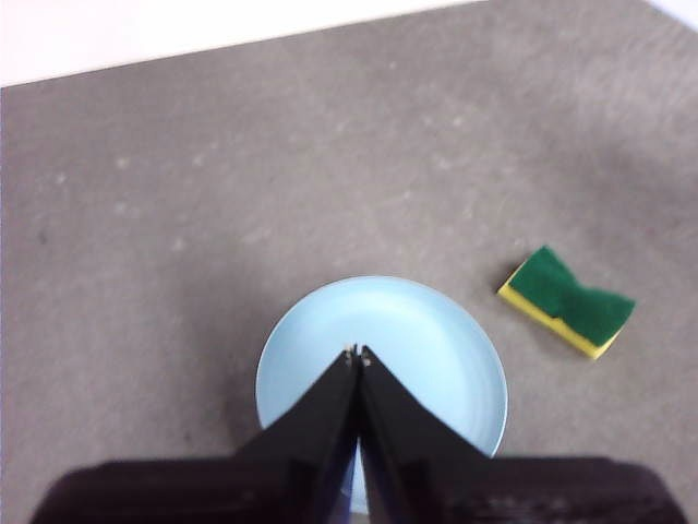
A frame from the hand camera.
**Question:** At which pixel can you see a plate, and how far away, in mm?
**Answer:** (436, 349), 448 mm

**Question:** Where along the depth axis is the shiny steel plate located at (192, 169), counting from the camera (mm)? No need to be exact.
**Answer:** No shiny steel plate in view, so I can't say.

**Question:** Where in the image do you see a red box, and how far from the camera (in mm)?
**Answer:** The camera can't see the red box from here.

